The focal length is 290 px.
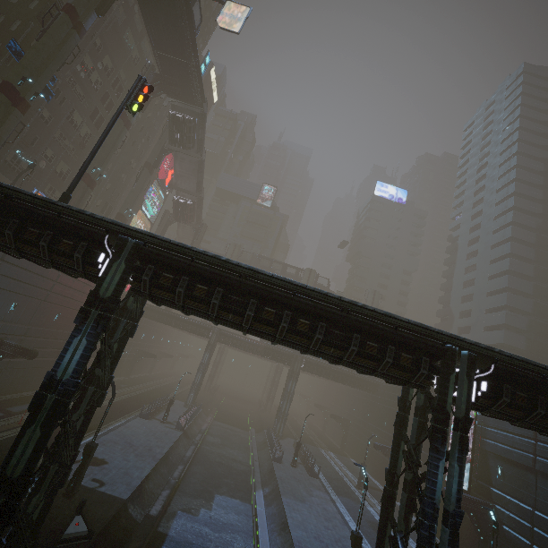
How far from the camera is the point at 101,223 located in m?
10.8

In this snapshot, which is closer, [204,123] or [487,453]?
[487,453]

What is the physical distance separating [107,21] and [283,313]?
45.1 metres

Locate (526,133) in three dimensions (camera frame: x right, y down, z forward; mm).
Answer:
(47330, -26237, 54133)

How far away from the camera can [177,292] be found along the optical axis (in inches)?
412

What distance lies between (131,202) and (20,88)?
19930 millimetres

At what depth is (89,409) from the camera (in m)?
11.7

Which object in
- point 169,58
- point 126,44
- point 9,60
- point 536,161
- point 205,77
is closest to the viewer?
point 9,60

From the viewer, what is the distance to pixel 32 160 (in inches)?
1256

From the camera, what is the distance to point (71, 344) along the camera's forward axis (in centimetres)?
999

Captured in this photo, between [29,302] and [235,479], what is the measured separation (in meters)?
23.5

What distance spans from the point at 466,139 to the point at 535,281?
142 ft

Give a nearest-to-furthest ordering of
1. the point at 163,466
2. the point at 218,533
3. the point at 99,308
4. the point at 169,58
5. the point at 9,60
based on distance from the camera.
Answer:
the point at 99,308 < the point at 218,533 < the point at 163,466 < the point at 9,60 < the point at 169,58

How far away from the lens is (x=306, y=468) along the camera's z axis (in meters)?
31.4

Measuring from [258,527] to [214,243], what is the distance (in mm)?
66139

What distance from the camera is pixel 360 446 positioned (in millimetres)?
43633

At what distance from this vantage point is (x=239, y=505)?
2159 cm

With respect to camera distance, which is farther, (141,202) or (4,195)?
(141,202)

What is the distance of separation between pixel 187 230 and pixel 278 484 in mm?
45674

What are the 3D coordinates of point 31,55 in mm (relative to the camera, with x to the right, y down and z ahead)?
(-18557, -16742, 21843)

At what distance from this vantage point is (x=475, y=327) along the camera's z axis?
159 feet

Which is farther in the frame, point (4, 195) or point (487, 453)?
point (487, 453)

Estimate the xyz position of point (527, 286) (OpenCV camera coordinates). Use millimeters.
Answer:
(39646, 1907, 45103)
